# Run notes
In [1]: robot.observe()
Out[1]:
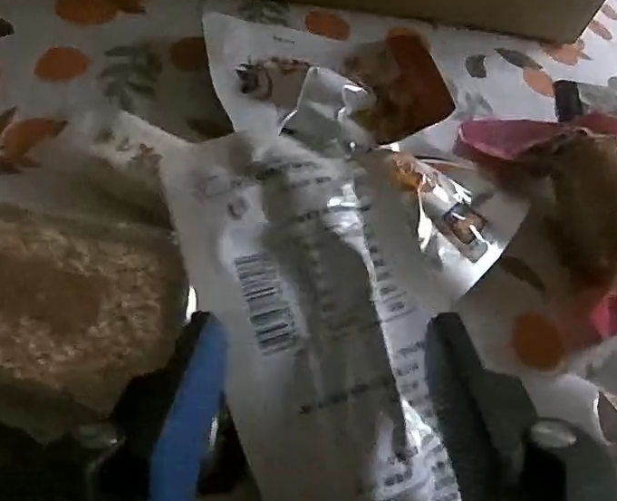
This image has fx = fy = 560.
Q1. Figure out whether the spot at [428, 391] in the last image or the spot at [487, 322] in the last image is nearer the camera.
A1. The spot at [428, 391] in the last image

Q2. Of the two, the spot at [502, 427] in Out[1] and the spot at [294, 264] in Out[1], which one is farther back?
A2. The spot at [294, 264] in Out[1]

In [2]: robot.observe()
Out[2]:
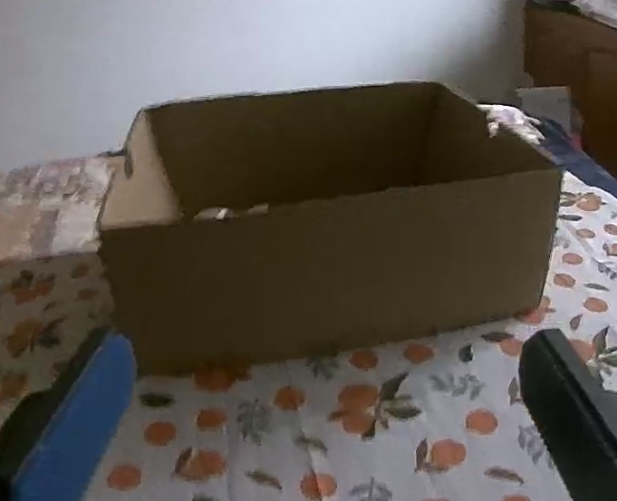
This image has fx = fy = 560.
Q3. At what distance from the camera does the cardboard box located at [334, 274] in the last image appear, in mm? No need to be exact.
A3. Around 354 mm

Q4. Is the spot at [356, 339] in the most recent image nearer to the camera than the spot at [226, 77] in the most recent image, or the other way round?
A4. The spot at [356, 339] in the most recent image

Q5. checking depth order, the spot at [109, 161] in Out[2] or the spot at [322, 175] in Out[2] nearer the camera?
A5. The spot at [322, 175] in Out[2]

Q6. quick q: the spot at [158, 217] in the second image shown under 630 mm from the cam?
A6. Yes

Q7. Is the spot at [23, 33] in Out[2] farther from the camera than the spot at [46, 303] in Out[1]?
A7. Yes

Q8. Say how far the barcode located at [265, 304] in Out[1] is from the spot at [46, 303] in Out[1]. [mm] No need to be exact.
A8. Around 56 mm

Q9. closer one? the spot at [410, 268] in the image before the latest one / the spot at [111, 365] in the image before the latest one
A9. The spot at [111, 365] in the image before the latest one

